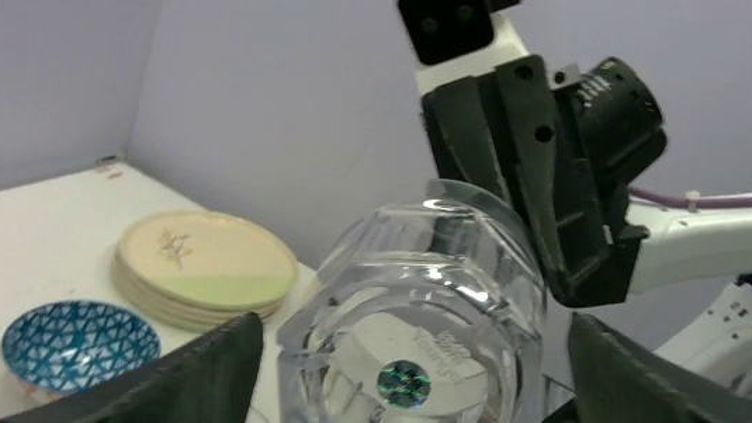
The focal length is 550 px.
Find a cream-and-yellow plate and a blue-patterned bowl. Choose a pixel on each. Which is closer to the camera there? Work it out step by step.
Cream-and-yellow plate: pixel (208, 260), depth ≈ 67.1 cm
Blue-patterned bowl: pixel (63, 347), depth ≈ 49.4 cm
Comparison: 49.4 < 67.1
Closer: blue-patterned bowl
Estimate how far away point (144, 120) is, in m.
0.89
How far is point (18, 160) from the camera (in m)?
0.71
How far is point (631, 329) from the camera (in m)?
0.82
